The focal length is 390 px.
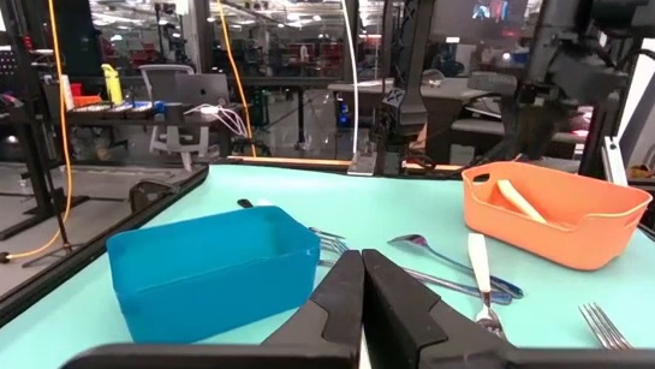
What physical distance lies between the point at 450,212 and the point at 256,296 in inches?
15.00

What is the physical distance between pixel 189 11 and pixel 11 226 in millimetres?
2242

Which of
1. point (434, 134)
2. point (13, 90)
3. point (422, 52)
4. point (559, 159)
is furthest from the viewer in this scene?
point (13, 90)

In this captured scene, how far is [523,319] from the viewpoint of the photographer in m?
0.38

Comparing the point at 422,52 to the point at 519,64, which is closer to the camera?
the point at 519,64

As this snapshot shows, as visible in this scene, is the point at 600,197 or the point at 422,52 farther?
the point at 422,52

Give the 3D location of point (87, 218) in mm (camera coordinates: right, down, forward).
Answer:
(-1741, 244, 2767)

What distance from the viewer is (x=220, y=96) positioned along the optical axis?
2.46 metres

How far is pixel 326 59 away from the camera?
363.1 centimetres

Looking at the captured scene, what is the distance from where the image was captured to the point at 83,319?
36.5 centimetres

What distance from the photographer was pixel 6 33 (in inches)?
75.24

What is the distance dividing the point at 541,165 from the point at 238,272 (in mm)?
852

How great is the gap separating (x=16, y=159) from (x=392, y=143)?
442.7 cm

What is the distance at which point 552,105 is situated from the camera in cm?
49.1

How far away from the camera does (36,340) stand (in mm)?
336

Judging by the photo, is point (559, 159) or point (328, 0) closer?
point (559, 159)

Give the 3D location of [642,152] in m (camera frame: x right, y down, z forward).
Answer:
(0.981, -0.101, 1.217)

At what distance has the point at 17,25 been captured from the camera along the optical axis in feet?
11.34

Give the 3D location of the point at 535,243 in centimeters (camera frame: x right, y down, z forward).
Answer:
(26.0, 7.4, 48.5)

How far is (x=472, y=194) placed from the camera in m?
0.55

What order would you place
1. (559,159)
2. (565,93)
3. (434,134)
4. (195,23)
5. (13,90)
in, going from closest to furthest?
(565,93), (559,159), (434,134), (13,90), (195,23)

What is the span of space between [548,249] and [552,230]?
1.08 inches

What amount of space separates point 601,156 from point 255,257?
62.0cm
